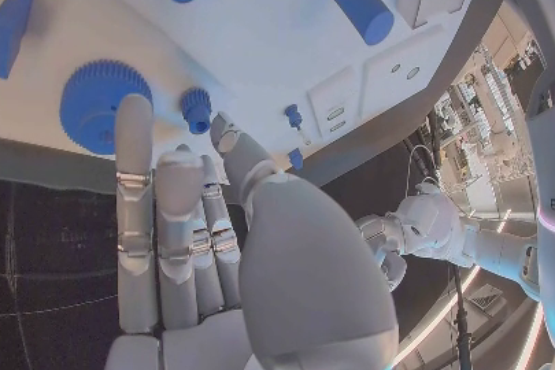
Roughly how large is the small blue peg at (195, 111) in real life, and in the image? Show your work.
Physical size ≈ 2.9 cm
Edges: (195, 87), (195, 133)
Apparent size = 133 - 87 = 46 px
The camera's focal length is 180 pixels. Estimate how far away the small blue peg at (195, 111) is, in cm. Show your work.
Distance from the camera = focal length · physical size / apparent size = 180 · 2.9 / 46 = 11.3 cm
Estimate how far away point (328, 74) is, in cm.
15.6
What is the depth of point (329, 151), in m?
0.365
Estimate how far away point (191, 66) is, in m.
0.103
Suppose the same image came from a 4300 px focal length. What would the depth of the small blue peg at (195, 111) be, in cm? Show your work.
Distance from the camera = focal length · physical size / apparent size = 4300 · 2.9 / 46 = 271.1 cm
